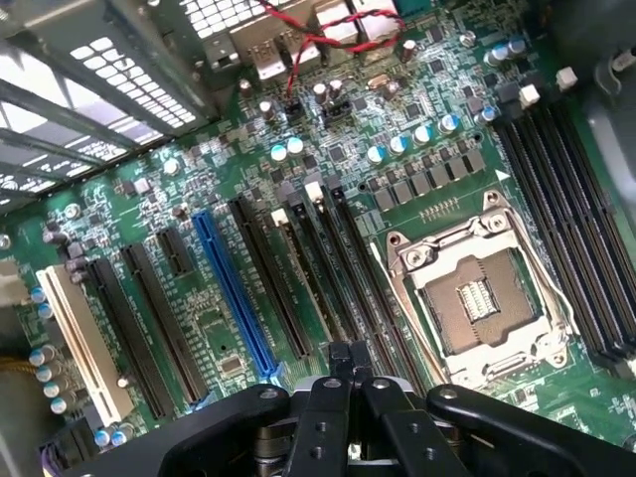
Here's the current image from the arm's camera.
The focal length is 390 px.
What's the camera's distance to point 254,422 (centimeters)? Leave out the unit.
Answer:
9.4
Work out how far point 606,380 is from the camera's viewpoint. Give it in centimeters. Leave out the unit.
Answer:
20.8
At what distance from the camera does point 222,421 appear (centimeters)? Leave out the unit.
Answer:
8.9
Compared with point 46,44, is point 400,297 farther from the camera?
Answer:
Yes.
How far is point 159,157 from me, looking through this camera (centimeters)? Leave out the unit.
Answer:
20.7
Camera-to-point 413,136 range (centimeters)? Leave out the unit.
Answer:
20.1
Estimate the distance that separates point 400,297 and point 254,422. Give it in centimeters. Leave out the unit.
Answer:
12.7
